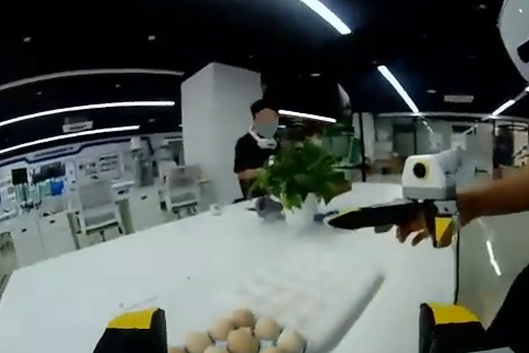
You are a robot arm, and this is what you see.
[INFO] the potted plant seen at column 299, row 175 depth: 82.6 centimetres
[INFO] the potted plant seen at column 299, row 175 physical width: 28.4 centimetres
